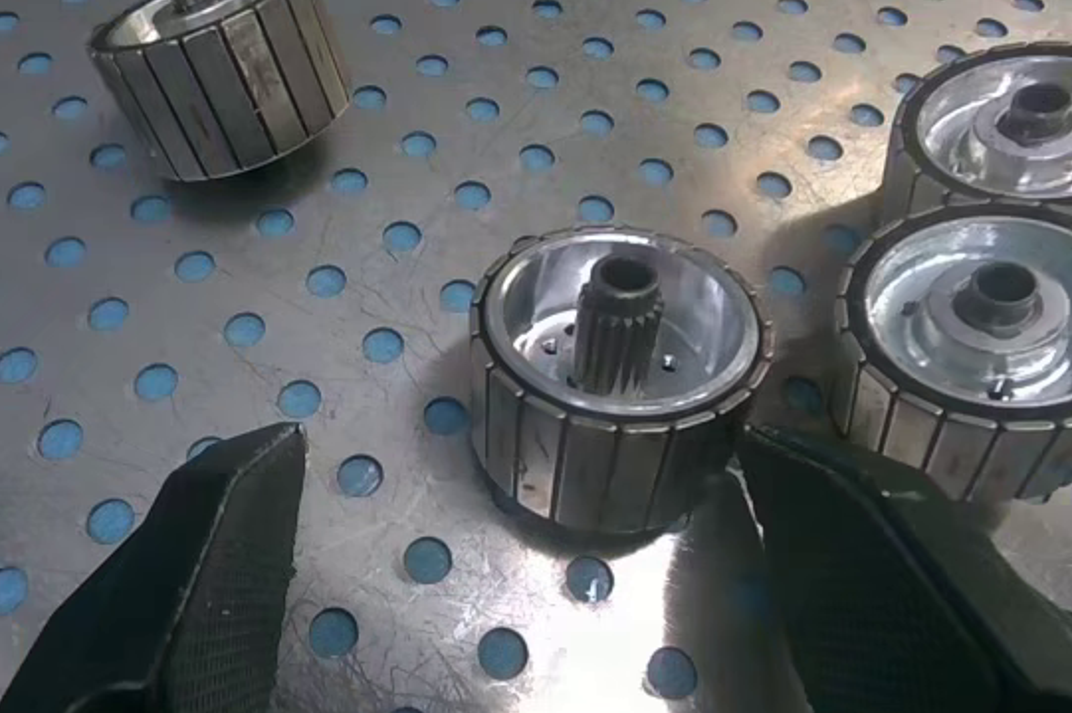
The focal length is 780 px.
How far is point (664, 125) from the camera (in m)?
0.143
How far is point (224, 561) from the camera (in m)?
0.074
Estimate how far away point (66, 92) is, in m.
0.144
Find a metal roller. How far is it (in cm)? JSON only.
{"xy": [226, 70], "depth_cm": 11.0}
